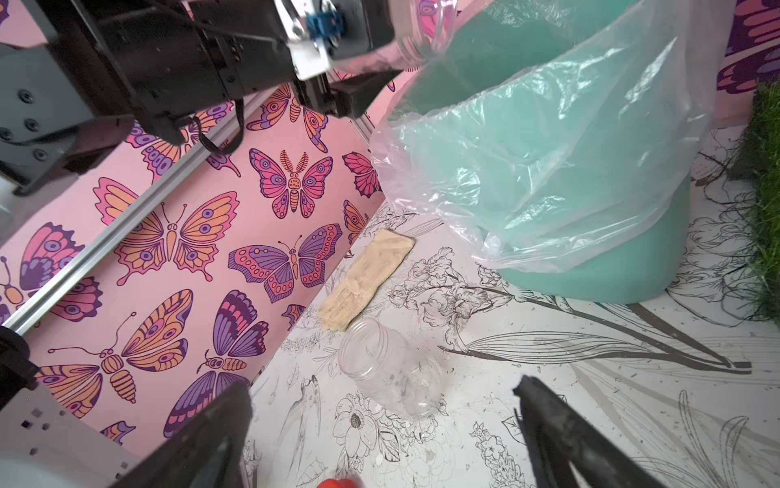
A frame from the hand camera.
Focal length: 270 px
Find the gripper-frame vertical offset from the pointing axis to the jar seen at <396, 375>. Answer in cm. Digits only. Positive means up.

-16.4

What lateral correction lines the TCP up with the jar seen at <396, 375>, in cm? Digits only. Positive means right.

1.2

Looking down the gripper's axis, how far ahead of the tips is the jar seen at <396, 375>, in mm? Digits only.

139

